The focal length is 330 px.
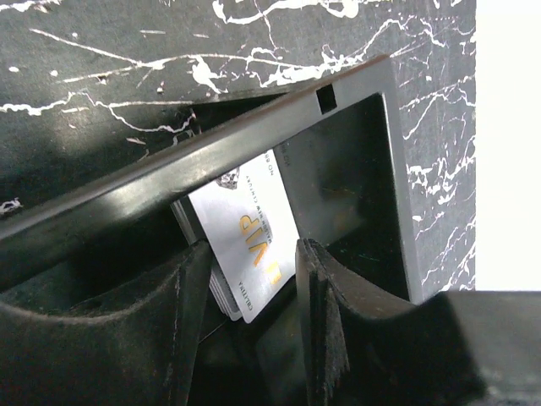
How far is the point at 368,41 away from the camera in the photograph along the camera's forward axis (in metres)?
0.215

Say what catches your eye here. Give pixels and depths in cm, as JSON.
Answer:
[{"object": "black tray", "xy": [254, 127], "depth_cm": 7.7}]

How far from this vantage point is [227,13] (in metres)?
0.152

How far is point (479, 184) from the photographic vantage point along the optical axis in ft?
1.217

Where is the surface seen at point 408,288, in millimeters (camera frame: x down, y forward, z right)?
(36, 147, 61)

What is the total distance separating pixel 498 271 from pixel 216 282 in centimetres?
40.9

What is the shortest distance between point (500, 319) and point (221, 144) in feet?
0.189

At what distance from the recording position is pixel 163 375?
3.21 inches

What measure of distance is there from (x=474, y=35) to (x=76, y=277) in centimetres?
36.6

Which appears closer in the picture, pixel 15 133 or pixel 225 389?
pixel 15 133

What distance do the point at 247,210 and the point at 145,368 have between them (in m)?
0.094

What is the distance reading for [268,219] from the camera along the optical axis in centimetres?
16.4

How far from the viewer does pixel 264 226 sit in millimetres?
163

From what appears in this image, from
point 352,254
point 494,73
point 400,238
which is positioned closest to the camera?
point 400,238

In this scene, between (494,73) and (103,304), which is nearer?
(103,304)

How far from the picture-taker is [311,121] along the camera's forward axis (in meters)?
0.090

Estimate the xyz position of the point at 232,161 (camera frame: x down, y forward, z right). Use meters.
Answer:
(-0.010, 0.076, -0.009)

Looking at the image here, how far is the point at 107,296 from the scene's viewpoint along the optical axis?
8.2 centimetres
